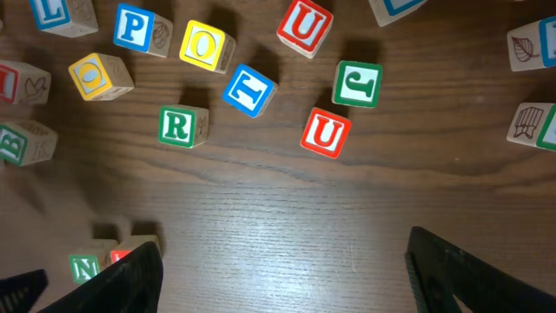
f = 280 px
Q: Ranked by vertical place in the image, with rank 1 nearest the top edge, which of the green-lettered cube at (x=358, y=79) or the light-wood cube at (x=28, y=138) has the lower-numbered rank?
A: The green-lettered cube.
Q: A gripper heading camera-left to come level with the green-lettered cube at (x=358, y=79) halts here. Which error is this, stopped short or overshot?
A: Overshot.
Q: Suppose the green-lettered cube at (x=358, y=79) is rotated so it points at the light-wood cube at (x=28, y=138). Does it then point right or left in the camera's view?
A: Left.
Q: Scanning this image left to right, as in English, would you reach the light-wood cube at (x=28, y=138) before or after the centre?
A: Before.
